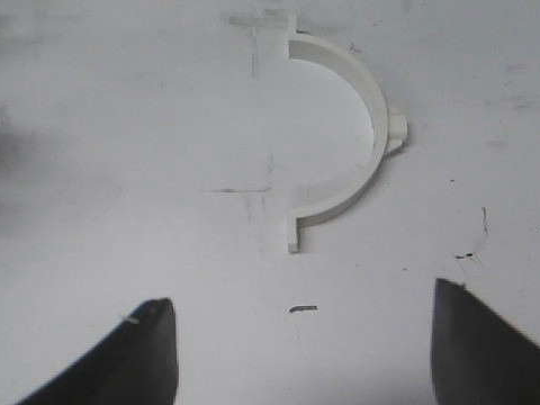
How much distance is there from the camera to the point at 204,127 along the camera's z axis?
351 mm

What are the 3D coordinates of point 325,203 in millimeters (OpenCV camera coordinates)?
(32, 0, 316)

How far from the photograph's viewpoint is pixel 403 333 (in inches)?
12.04

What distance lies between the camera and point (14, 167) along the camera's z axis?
0.346 m

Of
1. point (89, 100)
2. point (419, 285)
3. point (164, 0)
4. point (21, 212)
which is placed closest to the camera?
point (419, 285)

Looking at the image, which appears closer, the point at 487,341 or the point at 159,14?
the point at 487,341

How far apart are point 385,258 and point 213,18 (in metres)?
0.198

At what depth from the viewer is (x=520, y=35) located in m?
0.365

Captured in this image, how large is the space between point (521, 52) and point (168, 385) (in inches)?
13.40

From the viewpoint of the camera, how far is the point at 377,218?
328 millimetres

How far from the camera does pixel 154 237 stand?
1.079 feet

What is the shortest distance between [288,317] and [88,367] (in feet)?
0.753

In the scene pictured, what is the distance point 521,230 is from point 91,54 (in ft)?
0.960

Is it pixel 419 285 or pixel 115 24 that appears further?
pixel 115 24

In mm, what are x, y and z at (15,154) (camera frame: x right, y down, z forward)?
(-155, -29, 349)

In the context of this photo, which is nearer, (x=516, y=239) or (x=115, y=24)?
(x=516, y=239)

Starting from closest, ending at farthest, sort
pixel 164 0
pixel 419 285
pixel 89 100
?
pixel 419 285 → pixel 89 100 → pixel 164 0

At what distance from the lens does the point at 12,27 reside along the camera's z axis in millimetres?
379

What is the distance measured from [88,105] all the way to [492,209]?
0.259 m

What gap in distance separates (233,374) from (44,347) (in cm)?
10.4

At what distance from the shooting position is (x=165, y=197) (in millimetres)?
337

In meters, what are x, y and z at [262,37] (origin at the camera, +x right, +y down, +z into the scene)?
(-0.005, -0.111, 0.371)

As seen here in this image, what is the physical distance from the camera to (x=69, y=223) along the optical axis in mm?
334
